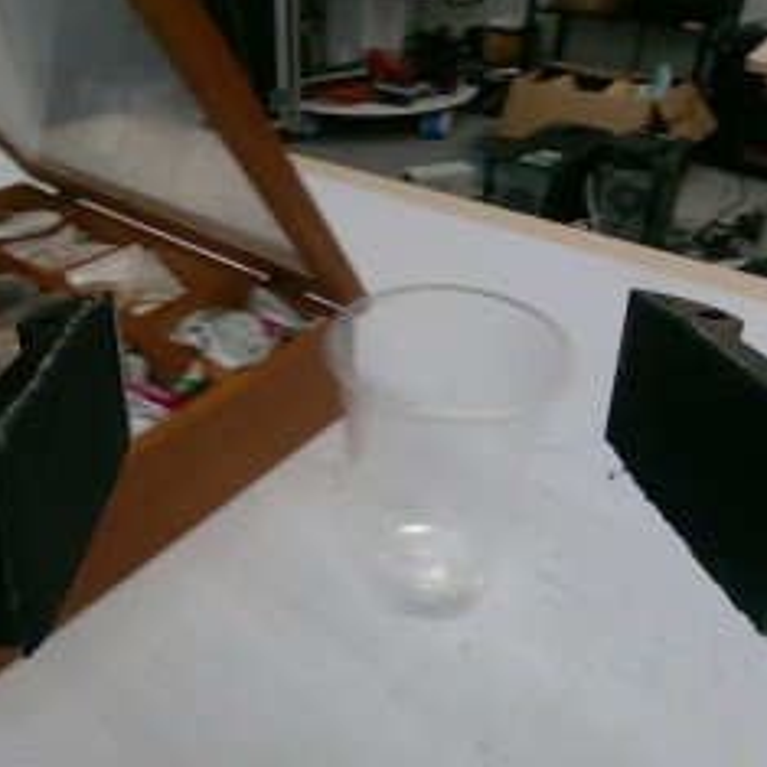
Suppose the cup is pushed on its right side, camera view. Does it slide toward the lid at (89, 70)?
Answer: yes
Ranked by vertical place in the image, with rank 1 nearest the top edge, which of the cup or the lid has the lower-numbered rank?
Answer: the lid
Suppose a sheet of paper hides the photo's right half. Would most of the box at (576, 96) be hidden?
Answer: yes
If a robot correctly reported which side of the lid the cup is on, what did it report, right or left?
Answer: right
